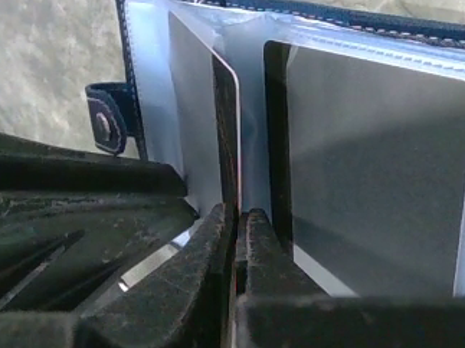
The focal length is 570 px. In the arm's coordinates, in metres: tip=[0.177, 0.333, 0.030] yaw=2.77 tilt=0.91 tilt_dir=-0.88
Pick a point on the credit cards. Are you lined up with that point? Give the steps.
Credit cards: pixel (369, 167)
Where the gripper would land if it went straight down: (279, 198)
Gap right in the picture ≈ 0.029 m
Gap up in the picture ≈ 0.022 m
Picture right, in the arm's axes = (cos(yaw), sin(yaw)) = (cos(2.77), sin(2.77)) = (-0.932, 0.363)
Picture up, in the arm's axes = (-sin(yaw), cos(yaw)) = (-0.363, -0.932)
Move = gap right · picture right + gap up · picture up = 0.029 · (-0.932, 0.363) + 0.022 · (-0.363, -0.932) = (-0.035, -0.010) m
Goal = tip + move = (0.177, 0.333) + (-0.035, -0.010) = (0.142, 0.323) m
Length of the move = √((-0.035)² + (-0.010)²) = 0.036 m
Lined up (within 0.02 m)? 0.036 ≥ 0.02, so no
